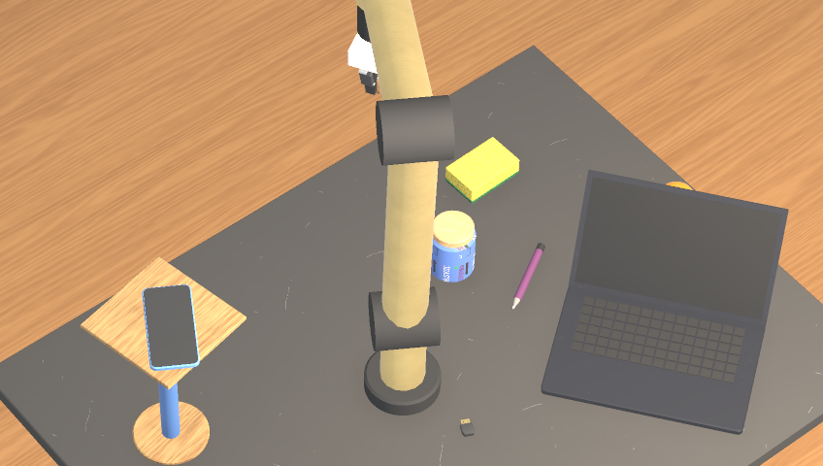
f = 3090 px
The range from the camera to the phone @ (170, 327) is 15.0 ft.
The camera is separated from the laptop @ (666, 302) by 16.4 ft.
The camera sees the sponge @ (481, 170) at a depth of 16.8 ft.
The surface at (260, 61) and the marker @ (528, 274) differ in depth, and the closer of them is the marker @ (528, 274).
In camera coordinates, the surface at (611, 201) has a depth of 16.3 ft.
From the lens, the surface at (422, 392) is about 15.9 ft away.
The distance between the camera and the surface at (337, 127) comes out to 20.7 ft.
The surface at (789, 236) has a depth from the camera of 20.2 ft.
